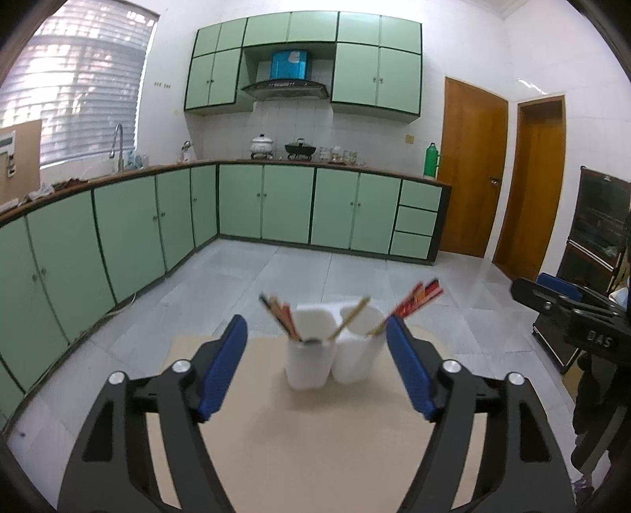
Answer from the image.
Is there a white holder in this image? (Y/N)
Y
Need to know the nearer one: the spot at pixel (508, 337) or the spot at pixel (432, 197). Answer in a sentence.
Measured from the camera, the closer of the spot at pixel (508, 337) and the spot at pixel (432, 197) is the spot at pixel (508, 337).
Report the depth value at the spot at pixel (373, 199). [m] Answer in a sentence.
Along the camera's viewing axis, the spot at pixel (373, 199) is 1.81 metres out.
